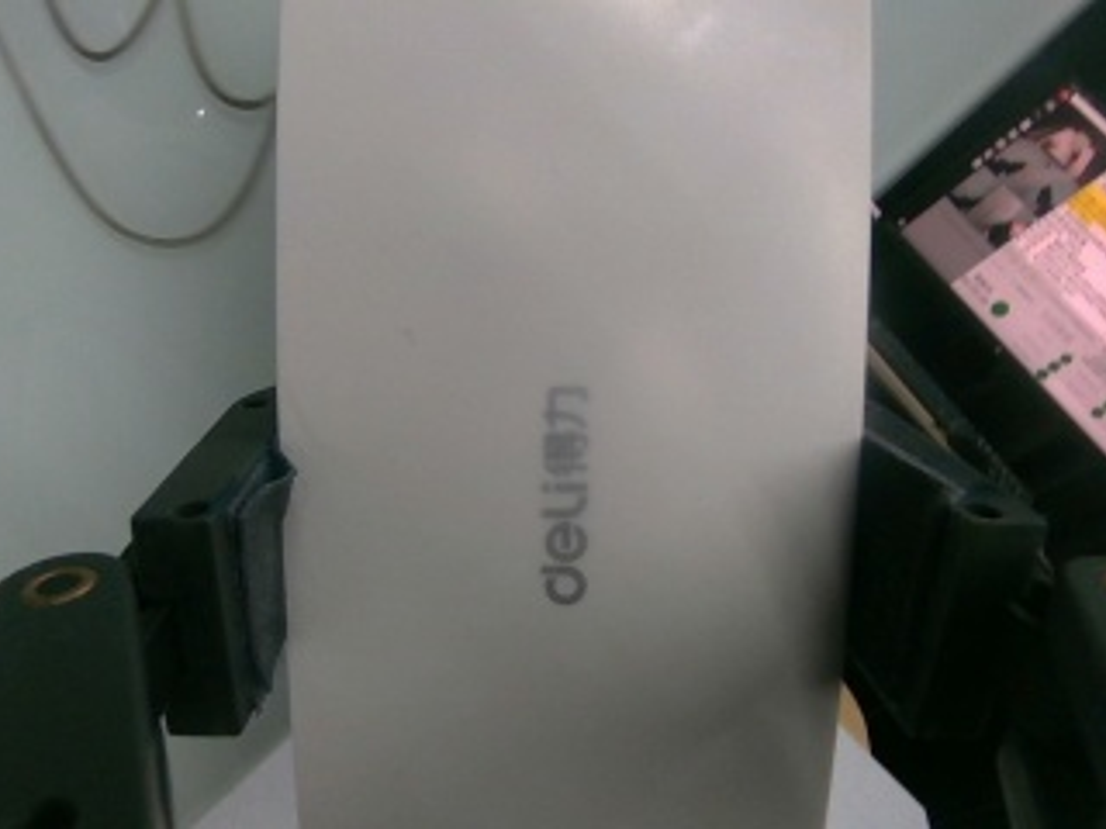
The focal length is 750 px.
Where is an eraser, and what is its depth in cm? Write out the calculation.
Pixel: (572, 347)
Edges: (281, 414), (862, 414)
Apparent size = 862 - 281 = 581 px
Actual size ~ 6.4 cm
Depth = focal length * actual size / apparent size = 750 * 6.4 / 581 = 8.3 cm
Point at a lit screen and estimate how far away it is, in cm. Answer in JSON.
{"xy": [1086, 295], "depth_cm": 122.2}
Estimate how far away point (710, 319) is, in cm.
8.1
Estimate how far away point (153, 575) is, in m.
0.070
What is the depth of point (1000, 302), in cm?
128.9
